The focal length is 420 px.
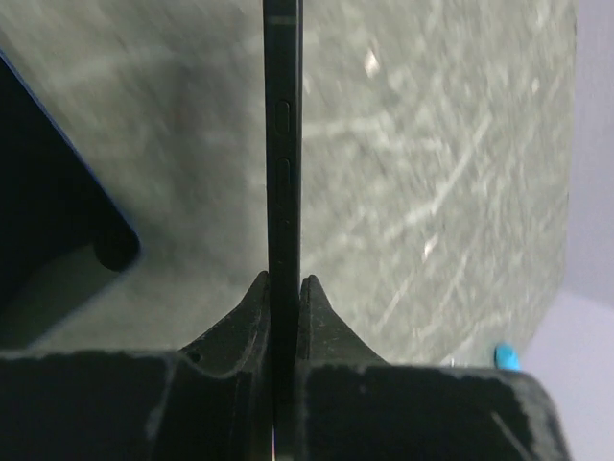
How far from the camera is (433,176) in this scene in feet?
1.024

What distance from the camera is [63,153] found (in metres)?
0.130

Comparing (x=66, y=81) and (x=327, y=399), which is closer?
(x=327, y=399)

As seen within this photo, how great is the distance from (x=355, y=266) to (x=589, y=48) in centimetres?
37.2

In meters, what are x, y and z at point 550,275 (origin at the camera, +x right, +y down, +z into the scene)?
(0.432, 0.079, 0.726)

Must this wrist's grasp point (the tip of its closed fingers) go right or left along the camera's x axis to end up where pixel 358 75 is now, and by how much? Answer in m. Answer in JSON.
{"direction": "right", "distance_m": 0.032}

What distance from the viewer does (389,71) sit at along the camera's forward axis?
0.237m

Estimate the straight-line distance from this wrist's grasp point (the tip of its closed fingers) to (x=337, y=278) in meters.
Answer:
0.124

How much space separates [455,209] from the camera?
1.186 feet

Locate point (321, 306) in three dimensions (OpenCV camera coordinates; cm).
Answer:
(0.4, 2.0, 10.9)

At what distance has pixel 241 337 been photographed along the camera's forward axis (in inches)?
3.44

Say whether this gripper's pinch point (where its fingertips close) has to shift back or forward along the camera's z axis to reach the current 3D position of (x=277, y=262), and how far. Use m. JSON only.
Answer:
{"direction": "back", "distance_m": 0.048}

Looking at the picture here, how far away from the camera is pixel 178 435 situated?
0.036 metres

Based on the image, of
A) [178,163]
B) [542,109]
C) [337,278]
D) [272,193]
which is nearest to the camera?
[272,193]

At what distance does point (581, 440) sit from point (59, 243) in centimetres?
89.8

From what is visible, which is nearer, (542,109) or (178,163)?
(178,163)

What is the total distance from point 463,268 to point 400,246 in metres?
0.142

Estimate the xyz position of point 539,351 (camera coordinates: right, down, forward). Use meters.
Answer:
(0.473, 0.245, 0.830)

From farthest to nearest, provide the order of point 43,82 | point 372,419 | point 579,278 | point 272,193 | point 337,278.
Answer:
1. point 579,278
2. point 337,278
3. point 43,82
4. point 272,193
5. point 372,419

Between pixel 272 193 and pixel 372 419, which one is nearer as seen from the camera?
pixel 372 419

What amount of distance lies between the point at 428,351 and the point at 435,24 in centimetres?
31.3

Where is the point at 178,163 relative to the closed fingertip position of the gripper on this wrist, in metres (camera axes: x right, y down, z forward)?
(-0.046, -0.045, 0.017)

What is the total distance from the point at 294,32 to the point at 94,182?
9.4 centimetres

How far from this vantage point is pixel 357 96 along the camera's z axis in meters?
0.225

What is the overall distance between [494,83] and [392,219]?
0.148 m

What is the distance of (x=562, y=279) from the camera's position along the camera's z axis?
2.743 ft

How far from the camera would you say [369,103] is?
0.767 feet
